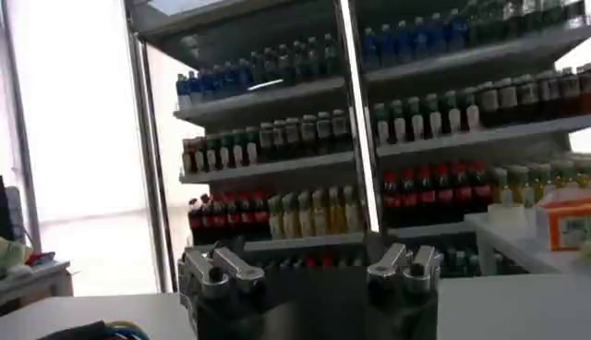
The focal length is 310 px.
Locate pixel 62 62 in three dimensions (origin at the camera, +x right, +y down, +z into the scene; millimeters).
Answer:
(-1968, -942, 2515)

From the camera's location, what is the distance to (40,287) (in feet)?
3.91

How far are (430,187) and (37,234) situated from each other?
3200 millimetres

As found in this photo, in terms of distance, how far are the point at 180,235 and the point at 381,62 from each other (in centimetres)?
181.0

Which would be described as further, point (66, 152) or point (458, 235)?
point (66, 152)

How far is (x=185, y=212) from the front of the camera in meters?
2.26

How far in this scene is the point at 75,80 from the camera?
2492mm

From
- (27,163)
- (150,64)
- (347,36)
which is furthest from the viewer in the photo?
(27,163)

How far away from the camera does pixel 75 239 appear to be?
2.55 m

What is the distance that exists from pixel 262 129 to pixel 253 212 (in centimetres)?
40.4

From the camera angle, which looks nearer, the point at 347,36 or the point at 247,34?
the point at 347,36

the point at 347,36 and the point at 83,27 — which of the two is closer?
the point at 347,36

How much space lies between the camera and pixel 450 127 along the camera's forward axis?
1297 millimetres

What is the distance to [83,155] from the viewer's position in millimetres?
2503

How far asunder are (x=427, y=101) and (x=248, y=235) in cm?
102.4

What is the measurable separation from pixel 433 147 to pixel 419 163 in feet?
0.89

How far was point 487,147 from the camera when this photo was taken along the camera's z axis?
1.51 meters

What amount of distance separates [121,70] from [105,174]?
0.83m

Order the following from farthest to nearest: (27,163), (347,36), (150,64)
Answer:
(27,163) → (150,64) → (347,36)

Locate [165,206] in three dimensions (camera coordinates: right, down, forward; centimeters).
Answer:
(-100.3, 23.0, 229.6)

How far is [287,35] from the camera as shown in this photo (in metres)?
1.63

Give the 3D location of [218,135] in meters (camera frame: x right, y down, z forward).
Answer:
(-0.414, -0.208, 1.572)

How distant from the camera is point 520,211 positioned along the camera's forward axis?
0.95 meters
